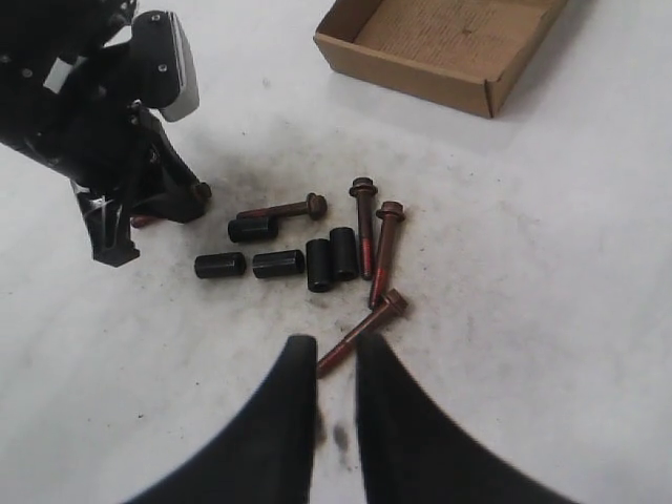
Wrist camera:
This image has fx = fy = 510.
what is distance of the point at column 612, row 223 to the camera
Answer in centimeters.
30.7
Give me the direct distance from the point at column 327, row 122 to the point at column 305, row 319. Answer in centimeters.
16.3
Tell me the distance from the viewpoint to the point at column 509, row 274. Answer in centimeters.
31.4
distance from camera to the point at column 232, row 123 in centimeters?
45.1
What distance is the point at column 305, row 319 from the camera at in centimeters?
34.6
Would the point at column 327, row 122 be more than 100 centimeters from the camera in this shot? True or false?
False
How far off is the point at column 398, row 128 from whoever took this picture in centimeters?
38.9
